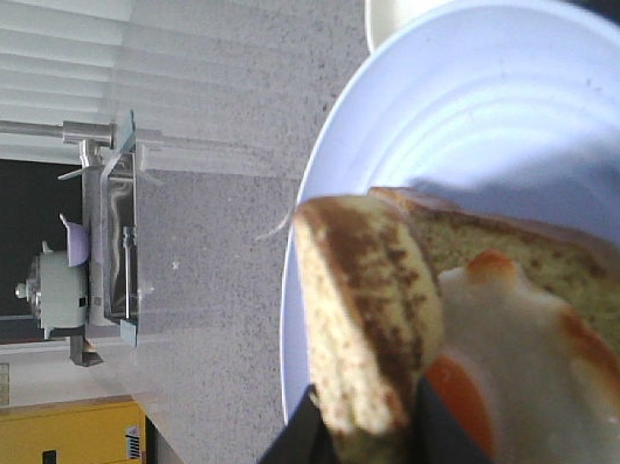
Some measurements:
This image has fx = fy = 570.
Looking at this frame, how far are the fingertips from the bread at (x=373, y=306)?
About 34 millimeters
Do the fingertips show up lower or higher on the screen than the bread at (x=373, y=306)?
Lower
